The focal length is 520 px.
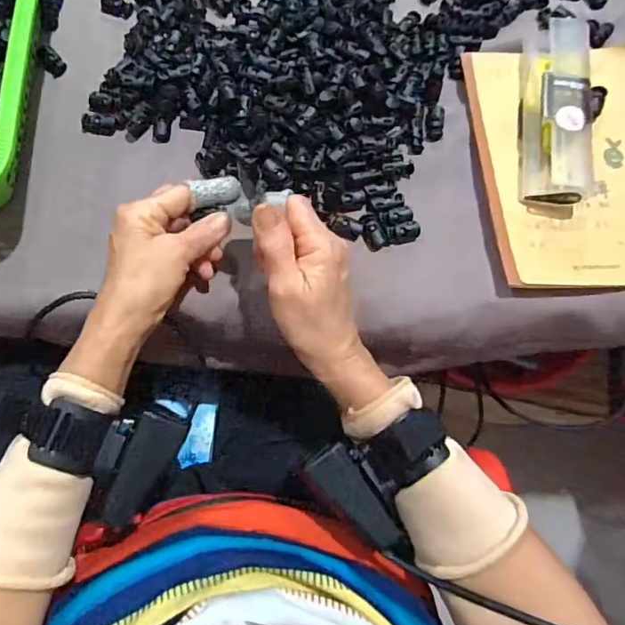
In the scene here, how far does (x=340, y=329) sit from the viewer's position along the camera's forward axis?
34.2 cm

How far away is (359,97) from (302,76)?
0.159 feet

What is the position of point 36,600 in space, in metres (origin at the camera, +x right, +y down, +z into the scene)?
(-0.150, 0.155, 0.286)

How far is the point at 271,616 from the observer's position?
0.29 meters

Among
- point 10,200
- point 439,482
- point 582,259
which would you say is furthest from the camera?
point 582,259

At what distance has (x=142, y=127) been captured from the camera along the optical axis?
0.40m

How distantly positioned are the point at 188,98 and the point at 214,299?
0.16 metres

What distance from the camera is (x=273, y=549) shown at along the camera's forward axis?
0.37 m

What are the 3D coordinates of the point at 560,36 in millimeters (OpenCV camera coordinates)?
(197, -223, 422)

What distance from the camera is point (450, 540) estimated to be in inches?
13.29

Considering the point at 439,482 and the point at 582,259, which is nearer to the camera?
the point at 439,482

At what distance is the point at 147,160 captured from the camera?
403 millimetres

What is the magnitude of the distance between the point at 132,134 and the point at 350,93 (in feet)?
0.59

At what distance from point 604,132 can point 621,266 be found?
4.65 inches

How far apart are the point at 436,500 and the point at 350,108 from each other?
0.29m

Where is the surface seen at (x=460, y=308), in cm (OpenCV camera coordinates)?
(10.9, -0.5, 40.8)

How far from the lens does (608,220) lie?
42.6 cm

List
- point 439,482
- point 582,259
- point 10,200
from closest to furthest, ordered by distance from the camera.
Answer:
point 439,482, point 10,200, point 582,259

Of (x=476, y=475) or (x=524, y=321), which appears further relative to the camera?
(x=524, y=321)

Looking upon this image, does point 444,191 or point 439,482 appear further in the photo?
point 444,191

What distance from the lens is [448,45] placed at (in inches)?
17.75

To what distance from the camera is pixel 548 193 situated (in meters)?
0.42

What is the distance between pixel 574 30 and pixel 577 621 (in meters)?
0.41
